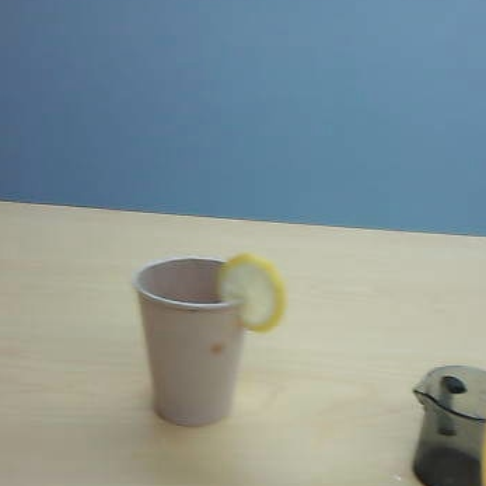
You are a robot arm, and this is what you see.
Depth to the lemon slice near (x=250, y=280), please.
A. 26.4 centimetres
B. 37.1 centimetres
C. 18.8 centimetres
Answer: B.
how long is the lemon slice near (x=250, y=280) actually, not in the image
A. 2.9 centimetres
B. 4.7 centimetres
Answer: B.
